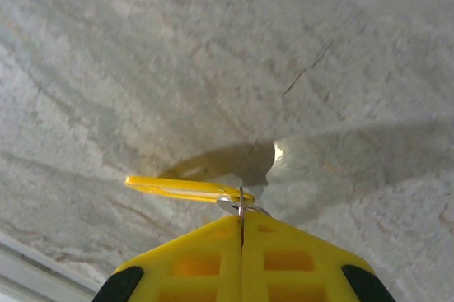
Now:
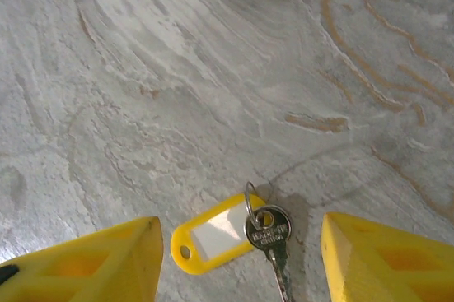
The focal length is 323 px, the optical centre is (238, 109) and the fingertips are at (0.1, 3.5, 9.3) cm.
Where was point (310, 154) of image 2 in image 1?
[396, 10]
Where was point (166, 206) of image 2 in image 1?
[149, 57]
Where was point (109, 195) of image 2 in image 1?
[42, 30]
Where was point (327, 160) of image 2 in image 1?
[418, 22]
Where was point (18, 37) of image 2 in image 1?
out of view
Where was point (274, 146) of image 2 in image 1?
out of view
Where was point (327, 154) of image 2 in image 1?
[422, 14]
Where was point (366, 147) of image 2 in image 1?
out of view
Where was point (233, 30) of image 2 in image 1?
out of view
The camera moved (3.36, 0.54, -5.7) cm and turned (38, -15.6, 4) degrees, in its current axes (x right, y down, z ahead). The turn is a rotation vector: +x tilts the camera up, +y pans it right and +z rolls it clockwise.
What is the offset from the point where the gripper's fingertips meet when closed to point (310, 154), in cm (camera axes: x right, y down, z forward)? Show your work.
In image 1: (396, 10)
Lens distortion: small
Without the rotation = (396, 10) rotated by (-38, 15.6, -4) degrees = (529, 219)
Shift in x = 529 - 310 = 219 px
Pixels from centre = 529 - 238 = 291 px
Depth = (focal length * move right - pixels from centre * move ahead) / shift = (323 * 3.36 - 291 * (-5.7)) / 219 = (1085.28 - (-1658.7)) / 219 = 2743.98 / 219 = 12.5 cm
Right of the camera = (x - centre x) * depth / focal length = (310 - 238) * 12.5 / 323 = 2.8 cm
Down from the camera = (y - centre y) * depth / focal length = (154 - 109) * 12.5 / 323 = 1.7 cm
From the fingertips = (right, down, depth) - fingertips = (2.8, 1.7, 12.5) - (0.1, 3.5, 9.3) = (2.7, -1.8, 3.2) cm
Is that point where the fingertips would close? no
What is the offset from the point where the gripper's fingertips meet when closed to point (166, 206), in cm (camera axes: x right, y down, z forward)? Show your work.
In image 1: (149, 57)
Lens distortion: small
Without the rotation = (149, 57) rotated by (-38, 15.6, -4) degrees = (242, 290)
Shift in y = 290 - 206 = 84 px
Pixels from centre = 290 - 109 = 181 px
Depth = (focal length * move down - pixels from centre * move ahead) / shift = (323 * 0.54 - 181 * (-5.7)) / 84 = (174.42 - (-1031.7)) / 84 = 1206.12 / 84 = 14.4 cm
Right of the camera = (x - centre x) * depth / focal length = (166 - 238) * 14.4 / 323 = -3.2 cm
Down from the camera = (y - centre y) * depth / focal length = (206 - 109) * 14.4 / 323 = 4.3 cm
From the fingertips = (right, down, depth) - fingertips = (-3.2, 4.3, 14.4) - (0.1, 3.5, 9.3) = (-3.3, 0.8, 5.1) cm
Is that point where the fingertips would close? no
